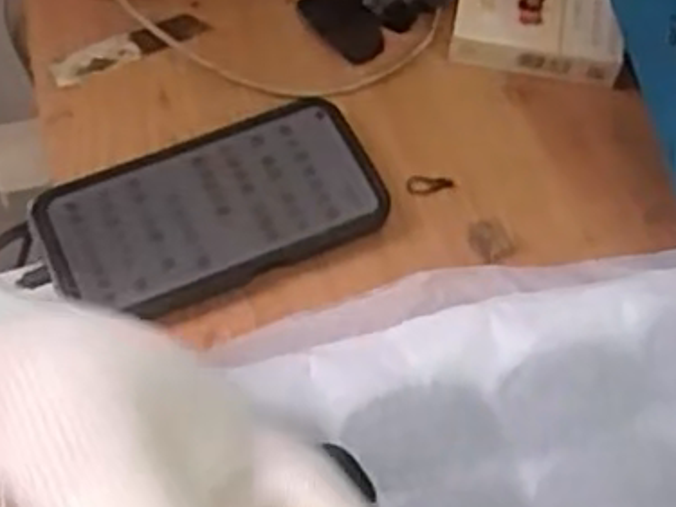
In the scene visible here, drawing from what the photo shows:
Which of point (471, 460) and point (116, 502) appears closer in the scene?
point (116, 502)

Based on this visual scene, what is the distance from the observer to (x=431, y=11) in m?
0.649

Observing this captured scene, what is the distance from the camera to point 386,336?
0.407 m

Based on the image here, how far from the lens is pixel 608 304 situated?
1.375 ft

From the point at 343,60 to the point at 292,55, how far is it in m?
0.028

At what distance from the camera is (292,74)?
2.025ft

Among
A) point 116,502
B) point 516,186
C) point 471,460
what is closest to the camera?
point 116,502

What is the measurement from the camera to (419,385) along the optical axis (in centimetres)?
39.8

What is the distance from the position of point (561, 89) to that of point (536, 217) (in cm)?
8.3

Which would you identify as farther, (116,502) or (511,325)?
(511,325)

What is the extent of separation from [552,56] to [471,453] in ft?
0.950

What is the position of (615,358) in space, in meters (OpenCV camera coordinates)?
(0.096, 0.036, 0.410)

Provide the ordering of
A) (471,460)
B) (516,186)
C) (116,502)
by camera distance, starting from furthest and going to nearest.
(516,186) > (471,460) > (116,502)

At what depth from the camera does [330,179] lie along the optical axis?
57.8 cm

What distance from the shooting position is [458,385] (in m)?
0.402

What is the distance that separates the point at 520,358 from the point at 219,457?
0.228m

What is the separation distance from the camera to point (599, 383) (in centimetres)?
40.6

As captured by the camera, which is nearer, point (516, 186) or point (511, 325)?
point (511, 325)

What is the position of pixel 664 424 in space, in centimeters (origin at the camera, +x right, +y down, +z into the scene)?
(11.0, 5.8, 40.1)

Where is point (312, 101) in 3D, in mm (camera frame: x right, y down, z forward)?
(-13, -79, 600)

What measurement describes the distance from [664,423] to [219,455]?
243 millimetres

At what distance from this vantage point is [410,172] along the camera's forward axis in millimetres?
590

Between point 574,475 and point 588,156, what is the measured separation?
26.0 centimetres
